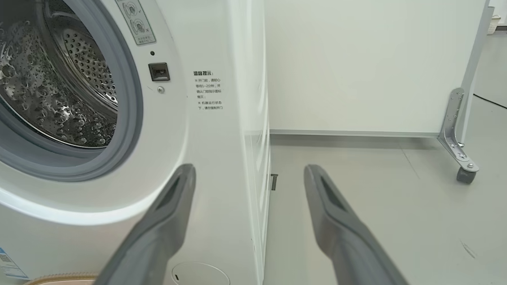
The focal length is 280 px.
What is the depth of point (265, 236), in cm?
60.5
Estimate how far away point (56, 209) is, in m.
0.466
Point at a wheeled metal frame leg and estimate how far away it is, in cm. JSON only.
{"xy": [468, 169], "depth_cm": 74.8}
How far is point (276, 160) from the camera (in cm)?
93.5
